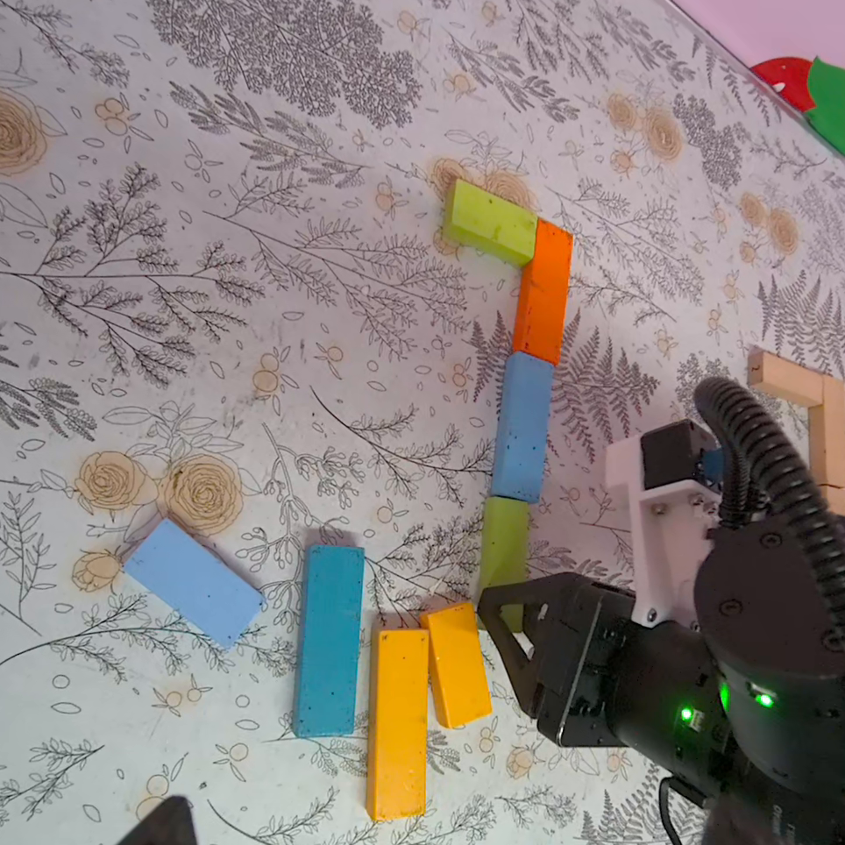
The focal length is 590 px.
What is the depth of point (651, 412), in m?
0.43
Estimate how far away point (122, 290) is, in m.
0.29
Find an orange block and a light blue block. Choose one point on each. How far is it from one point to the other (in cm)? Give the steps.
Orange block: pixel (538, 337), depth ≈ 37.5 cm
Light blue block: pixel (526, 391), depth ≈ 36.6 cm
Offset in the image plane ≈ 3.5 cm
Depth offset = 37.5 − 36.6 = 0.9 cm
Straight-line distance = √(offset in the image plane² + depth offset²) = √(3.5² + 0.9²) = 3.6 cm
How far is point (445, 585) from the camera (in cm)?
34.4
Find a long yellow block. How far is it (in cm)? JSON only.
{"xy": [398, 753], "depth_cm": 30.7}
